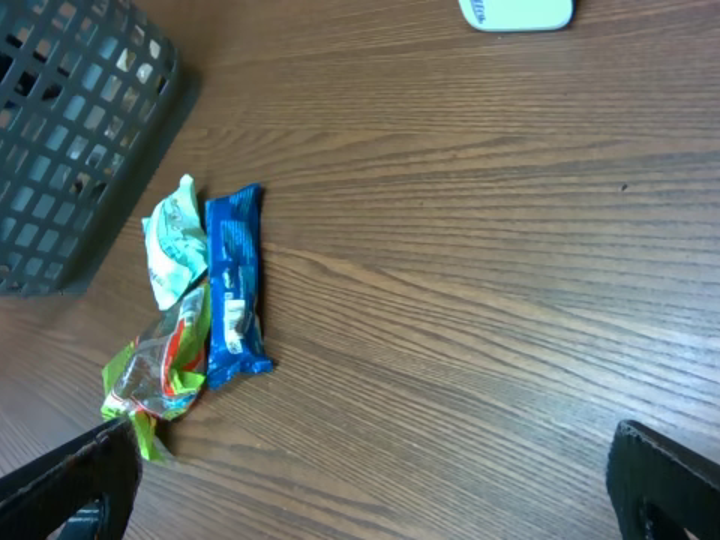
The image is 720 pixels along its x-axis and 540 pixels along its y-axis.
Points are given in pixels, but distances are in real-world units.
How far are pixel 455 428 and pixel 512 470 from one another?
0.044 metres

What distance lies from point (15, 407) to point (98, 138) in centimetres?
36.2

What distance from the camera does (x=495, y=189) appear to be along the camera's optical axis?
36.0cm

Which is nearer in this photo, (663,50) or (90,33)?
(663,50)

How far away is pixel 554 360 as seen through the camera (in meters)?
0.305

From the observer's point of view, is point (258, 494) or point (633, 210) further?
point (258, 494)

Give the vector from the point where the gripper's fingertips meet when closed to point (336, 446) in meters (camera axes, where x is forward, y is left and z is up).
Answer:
(0.275, 0.019, -0.100)

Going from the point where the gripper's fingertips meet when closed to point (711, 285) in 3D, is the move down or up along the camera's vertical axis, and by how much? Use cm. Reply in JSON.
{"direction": "up", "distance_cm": 2.5}

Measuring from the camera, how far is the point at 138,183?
61.2 cm

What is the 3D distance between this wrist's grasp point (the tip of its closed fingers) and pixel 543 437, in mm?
240

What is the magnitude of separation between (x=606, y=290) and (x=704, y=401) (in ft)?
0.260

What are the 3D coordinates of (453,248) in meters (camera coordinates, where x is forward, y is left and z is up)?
(0.364, -0.071, 0.016)

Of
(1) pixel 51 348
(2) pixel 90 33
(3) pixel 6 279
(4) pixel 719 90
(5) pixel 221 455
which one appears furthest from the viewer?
(1) pixel 51 348

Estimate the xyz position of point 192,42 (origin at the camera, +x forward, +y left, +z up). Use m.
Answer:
(0.654, 0.224, 0.306)

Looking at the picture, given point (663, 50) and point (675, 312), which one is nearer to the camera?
point (675, 312)

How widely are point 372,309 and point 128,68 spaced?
1.368 feet

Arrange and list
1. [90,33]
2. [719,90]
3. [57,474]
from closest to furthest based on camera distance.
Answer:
[57,474] < [719,90] < [90,33]

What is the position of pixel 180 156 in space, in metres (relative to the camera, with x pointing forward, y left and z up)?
(0.591, 0.216, 0.137)

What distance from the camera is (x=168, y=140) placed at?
0.608 meters

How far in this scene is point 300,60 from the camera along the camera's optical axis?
1.719 ft

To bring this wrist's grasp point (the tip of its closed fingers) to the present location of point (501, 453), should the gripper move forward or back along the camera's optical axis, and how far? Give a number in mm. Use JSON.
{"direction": "forward", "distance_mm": 212}

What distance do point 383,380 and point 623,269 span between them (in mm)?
181

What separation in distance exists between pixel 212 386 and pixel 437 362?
19.9cm

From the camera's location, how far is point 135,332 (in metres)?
0.540

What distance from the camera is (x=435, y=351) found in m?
0.349

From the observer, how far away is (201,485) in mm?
429

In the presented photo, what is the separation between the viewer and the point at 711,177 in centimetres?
28.6
